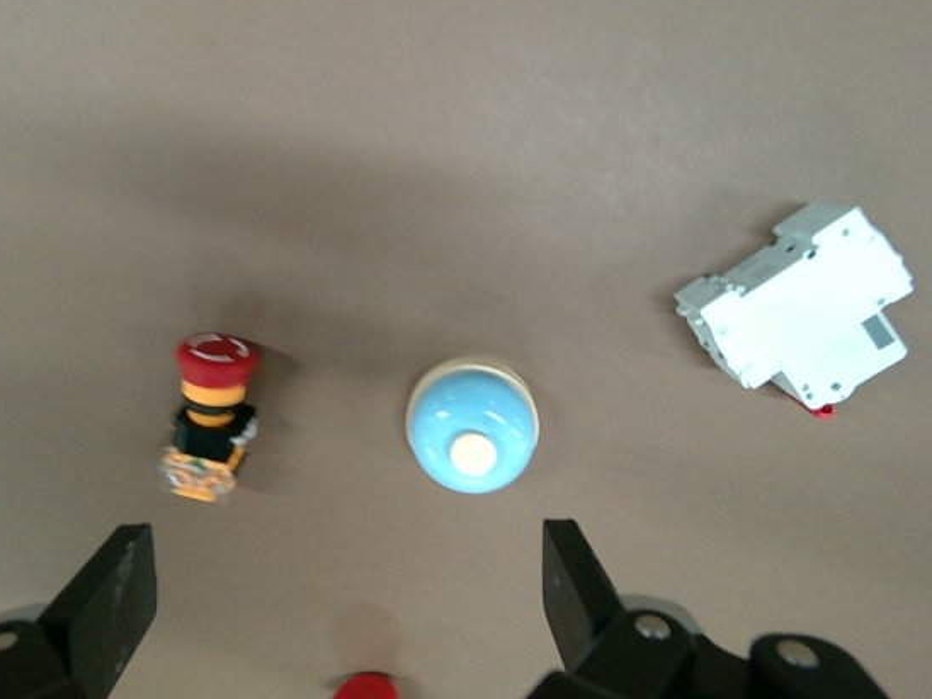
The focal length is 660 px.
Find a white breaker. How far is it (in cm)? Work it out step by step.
Position in the image: (796, 318)
Edges: (724, 371), (895, 250)
Size in the image = sqrt((895 - 724)^2 + (371 - 250)^2) = 209 px
Physical size ≈ 8.1 cm
Depth = focal length * physical size / size in the image = 660 * 8.1 / 209 = 25.6 cm
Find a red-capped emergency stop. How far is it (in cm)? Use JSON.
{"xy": [215, 419], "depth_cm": 31.6}
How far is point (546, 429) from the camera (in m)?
0.330
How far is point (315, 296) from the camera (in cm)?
32.7
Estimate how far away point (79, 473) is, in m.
0.358
